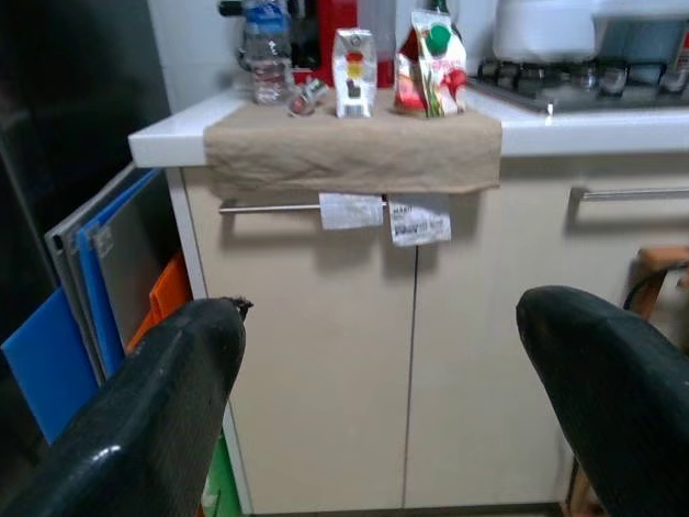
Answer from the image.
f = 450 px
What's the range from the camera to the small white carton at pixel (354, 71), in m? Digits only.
0.528
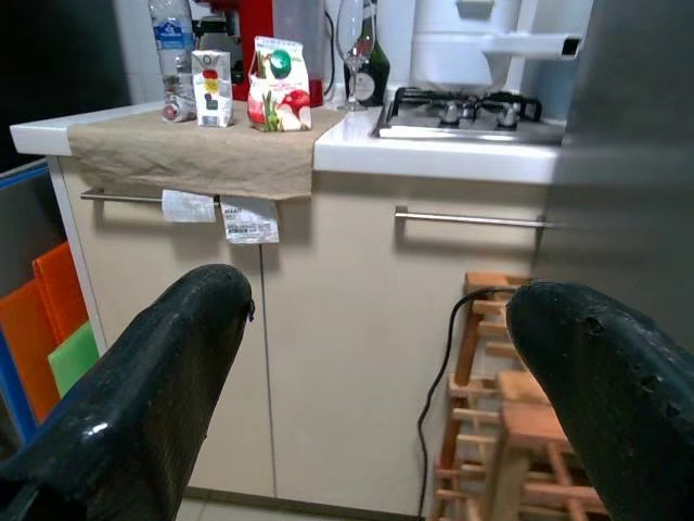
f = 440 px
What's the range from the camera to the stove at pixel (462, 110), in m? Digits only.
0.650
